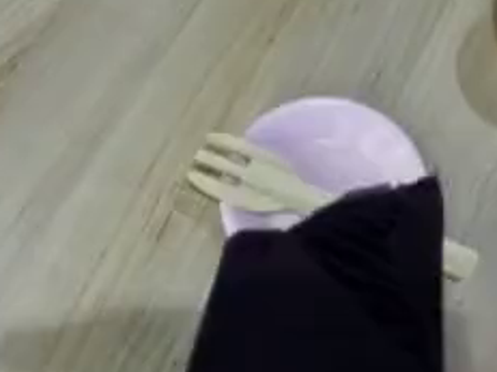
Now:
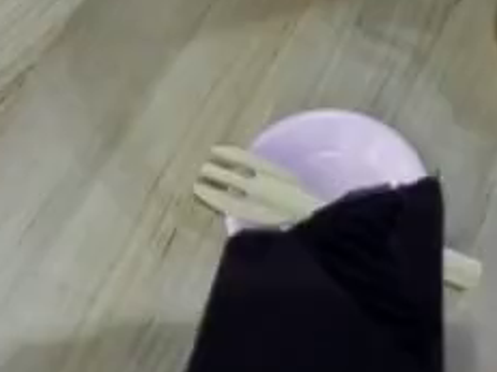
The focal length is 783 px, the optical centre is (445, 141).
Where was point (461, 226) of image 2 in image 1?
[458, 217]
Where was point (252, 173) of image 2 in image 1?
[247, 159]
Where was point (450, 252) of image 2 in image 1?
[448, 246]
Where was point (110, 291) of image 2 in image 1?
[103, 277]
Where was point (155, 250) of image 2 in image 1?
[149, 236]
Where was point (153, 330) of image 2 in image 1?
[146, 316]
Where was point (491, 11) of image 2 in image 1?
out of view
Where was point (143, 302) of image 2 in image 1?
[136, 288]
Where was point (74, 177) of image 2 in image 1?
[67, 162]
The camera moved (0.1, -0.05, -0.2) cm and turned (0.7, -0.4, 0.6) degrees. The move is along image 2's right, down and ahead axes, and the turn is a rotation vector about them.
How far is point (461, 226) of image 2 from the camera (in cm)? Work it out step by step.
In image 1: (458, 217)
Lens distortion: small
Without the rotation = (458, 217) rotated by (-0.7, 0.4, -0.6) degrees = (464, 227)
Disparity in x = 464 - 461 = 3 px, too small to triangulate
Depth ≈ 32.1 cm
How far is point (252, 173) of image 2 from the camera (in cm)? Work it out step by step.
In image 1: (247, 159)
Lens distortion: small
Without the rotation = (247, 159) rotated by (-0.7, 0.4, -0.6) degrees = (253, 171)
Disparity in y = 171 - 173 = -2 px, too small to triangulate
Depth ≈ 29.4 cm
